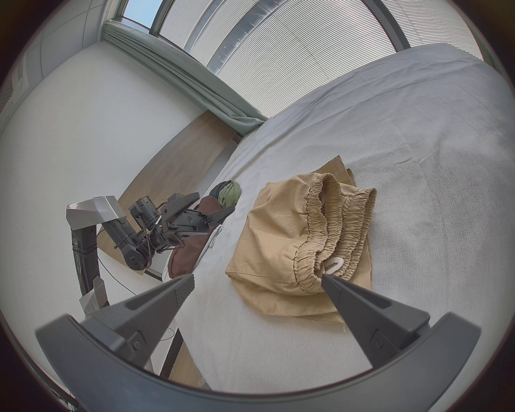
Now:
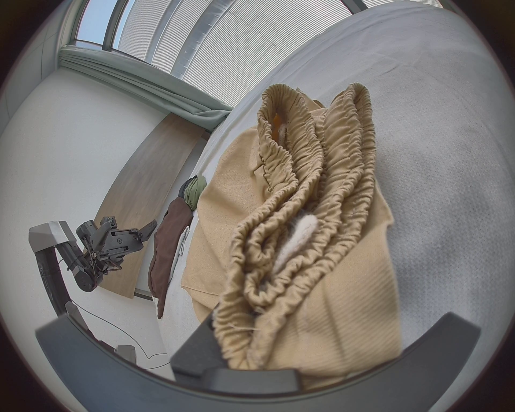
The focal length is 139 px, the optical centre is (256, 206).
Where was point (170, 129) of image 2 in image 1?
[205, 126]
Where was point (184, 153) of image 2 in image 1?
[215, 152]
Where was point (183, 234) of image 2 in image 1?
[215, 230]
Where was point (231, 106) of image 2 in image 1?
[265, 116]
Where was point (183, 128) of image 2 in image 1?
[217, 127]
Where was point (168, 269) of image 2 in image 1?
[196, 257]
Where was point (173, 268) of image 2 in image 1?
[201, 257]
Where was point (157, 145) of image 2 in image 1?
[191, 139]
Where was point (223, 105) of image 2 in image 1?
[258, 114]
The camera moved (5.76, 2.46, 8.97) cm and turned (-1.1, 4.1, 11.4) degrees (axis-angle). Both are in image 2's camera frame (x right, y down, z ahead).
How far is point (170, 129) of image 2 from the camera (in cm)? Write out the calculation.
Same point in image 1: (205, 126)
Lens distortion: too large to triangulate
Depth ≈ 99.7 cm
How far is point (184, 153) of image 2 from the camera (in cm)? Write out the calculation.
Same point in image 1: (215, 152)
Lens distortion: too large to triangulate
Depth ≈ 103.8 cm
